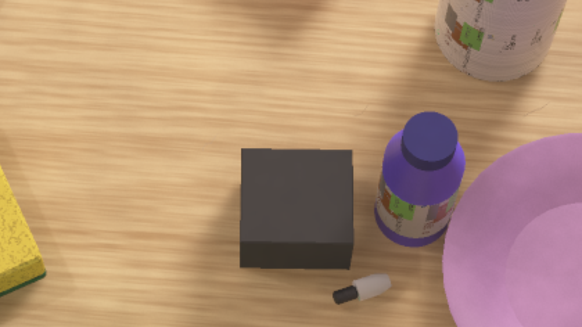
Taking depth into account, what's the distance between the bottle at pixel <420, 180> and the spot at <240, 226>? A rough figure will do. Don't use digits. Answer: Eleven centimetres.
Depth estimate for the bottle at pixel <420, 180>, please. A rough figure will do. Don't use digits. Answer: Ninety centimetres.
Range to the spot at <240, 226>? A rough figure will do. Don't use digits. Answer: Ninety-four centimetres.
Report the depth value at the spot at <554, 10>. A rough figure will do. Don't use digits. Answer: Ninety-six centimetres.
